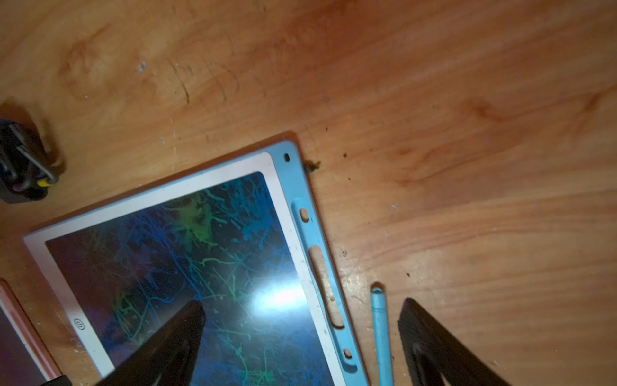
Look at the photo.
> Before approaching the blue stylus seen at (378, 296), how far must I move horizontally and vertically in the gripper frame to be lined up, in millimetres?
Right by 45 mm and down by 26 mm
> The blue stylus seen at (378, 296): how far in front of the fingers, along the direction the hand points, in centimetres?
~2.9 cm
